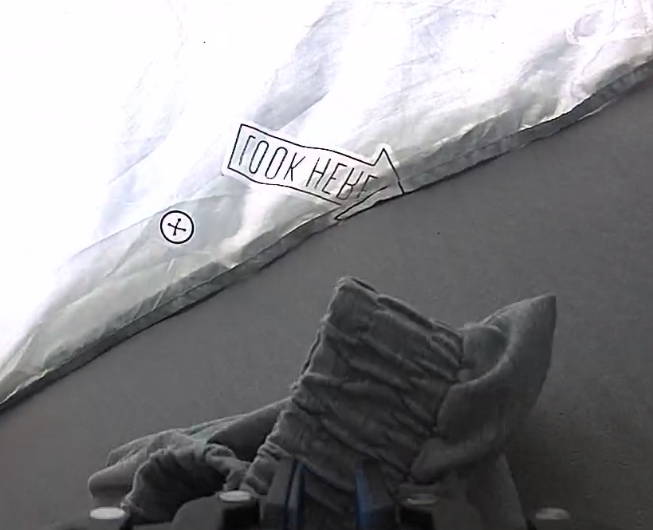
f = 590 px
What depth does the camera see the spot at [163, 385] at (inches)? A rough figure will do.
14 inches
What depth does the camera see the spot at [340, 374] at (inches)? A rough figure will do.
5 inches
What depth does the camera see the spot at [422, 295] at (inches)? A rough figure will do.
11 inches
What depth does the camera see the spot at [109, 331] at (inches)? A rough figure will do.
19 inches
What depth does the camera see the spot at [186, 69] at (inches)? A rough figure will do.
16 inches
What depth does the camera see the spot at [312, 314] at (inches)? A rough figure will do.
13 inches
